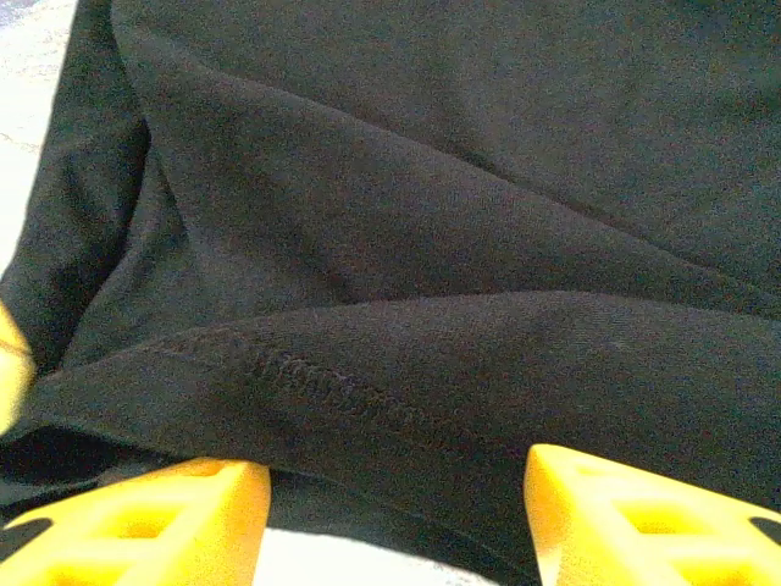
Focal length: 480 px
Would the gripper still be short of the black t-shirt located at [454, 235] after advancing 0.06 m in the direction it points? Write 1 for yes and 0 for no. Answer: 1
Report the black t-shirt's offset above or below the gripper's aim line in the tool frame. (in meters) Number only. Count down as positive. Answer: -0.017
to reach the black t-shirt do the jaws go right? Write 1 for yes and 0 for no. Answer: 1
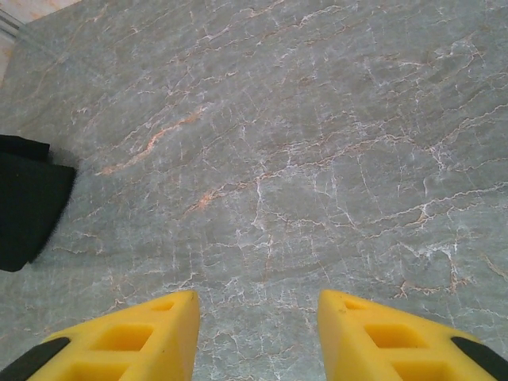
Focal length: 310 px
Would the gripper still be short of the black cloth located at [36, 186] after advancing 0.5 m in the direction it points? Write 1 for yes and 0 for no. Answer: 0
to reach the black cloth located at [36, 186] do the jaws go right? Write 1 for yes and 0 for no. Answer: 0
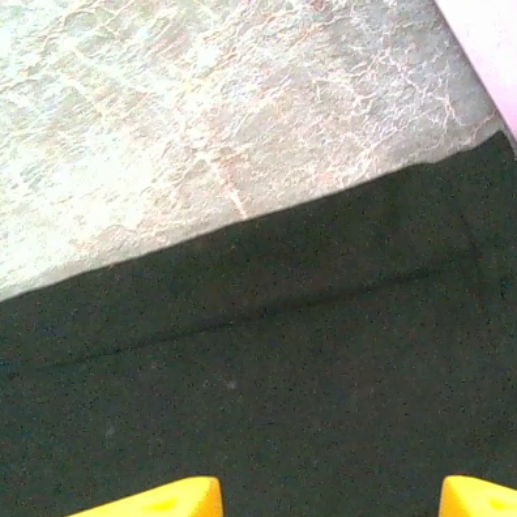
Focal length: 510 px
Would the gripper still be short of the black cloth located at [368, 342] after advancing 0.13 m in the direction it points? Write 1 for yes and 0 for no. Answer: 0
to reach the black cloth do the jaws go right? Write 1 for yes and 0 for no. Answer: 1
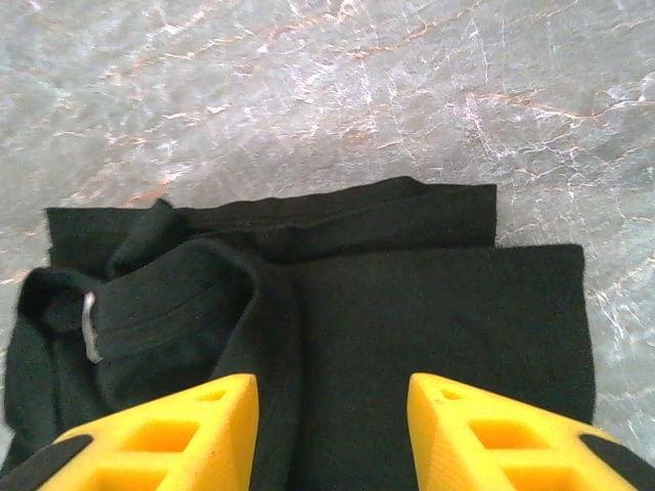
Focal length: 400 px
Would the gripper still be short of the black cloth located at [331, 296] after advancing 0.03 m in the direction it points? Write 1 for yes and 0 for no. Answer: 1
